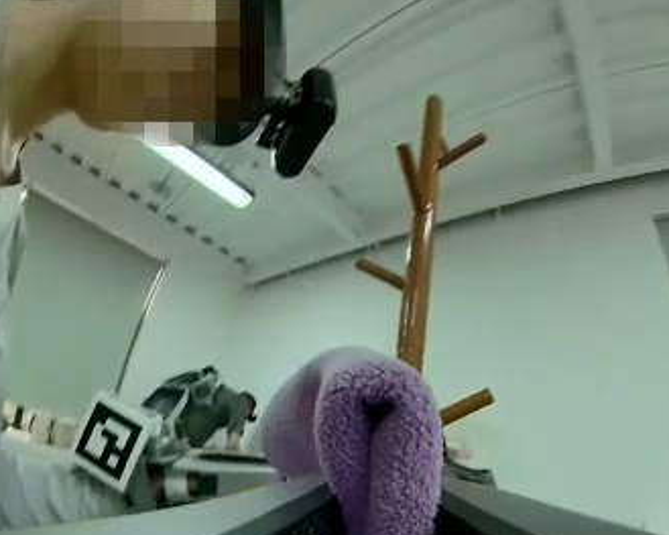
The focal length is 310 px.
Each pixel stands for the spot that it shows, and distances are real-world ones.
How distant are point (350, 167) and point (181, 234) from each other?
220.8 cm

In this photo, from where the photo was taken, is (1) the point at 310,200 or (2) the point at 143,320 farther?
(2) the point at 143,320

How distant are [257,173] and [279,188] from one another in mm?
210

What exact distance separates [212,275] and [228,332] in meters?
0.69

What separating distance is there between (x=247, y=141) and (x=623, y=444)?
2.64 m

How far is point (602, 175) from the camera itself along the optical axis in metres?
1.41

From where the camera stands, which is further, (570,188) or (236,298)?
(236,298)

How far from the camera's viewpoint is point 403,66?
151.8 centimetres

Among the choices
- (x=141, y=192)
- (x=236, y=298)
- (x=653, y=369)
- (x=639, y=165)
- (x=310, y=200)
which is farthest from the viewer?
(x=236, y=298)

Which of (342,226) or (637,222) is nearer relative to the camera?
(637,222)

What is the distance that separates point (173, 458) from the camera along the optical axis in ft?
0.76

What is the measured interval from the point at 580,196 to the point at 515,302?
0.86 m

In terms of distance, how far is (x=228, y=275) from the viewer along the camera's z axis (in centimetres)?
370.8

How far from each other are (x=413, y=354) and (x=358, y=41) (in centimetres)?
171.4

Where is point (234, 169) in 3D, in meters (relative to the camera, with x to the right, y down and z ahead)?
(-0.803, -0.791, 2.489)

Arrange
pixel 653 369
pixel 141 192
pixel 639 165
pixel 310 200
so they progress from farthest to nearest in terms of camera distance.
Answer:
1. pixel 141 192
2. pixel 310 200
3. pixel 639 165
4. pixel 653 369

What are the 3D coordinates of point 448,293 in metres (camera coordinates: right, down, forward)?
(0.742, 0.160, 1.917)

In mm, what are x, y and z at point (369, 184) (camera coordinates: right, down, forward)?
(249, -631, 2318)

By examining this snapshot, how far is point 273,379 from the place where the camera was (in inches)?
104.33

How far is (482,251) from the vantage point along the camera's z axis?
190.6 cm

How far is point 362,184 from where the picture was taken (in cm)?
233.4

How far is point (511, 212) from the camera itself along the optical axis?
190.9 centimetres

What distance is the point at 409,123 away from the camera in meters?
1.80
